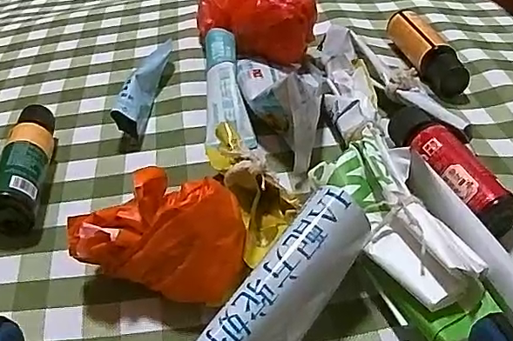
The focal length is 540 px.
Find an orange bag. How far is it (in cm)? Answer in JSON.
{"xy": [177, 244], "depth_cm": 17.0}
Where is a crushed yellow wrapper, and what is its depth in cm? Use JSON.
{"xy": [269, 209], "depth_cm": 20.7}
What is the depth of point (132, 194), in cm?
23.2
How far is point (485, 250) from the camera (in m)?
0.172
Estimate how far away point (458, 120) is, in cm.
23.1
